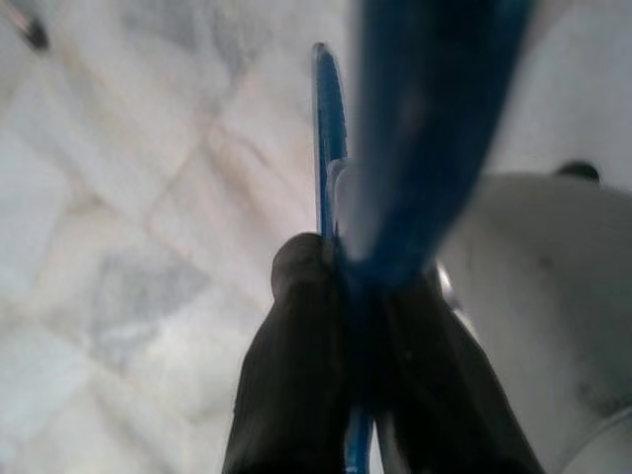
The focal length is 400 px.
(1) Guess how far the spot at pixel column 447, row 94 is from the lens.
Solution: I'd say 70 mm.
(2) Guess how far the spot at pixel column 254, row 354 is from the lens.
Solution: I'd say 64 mm.
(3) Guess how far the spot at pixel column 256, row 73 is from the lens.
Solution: I'd say 575 mm.
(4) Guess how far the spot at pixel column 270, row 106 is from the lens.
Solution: I'd say 581 mm.
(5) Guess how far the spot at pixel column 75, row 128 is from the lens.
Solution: I'd say 623 mm.
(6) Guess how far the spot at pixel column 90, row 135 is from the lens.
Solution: I'd say 622 mm.
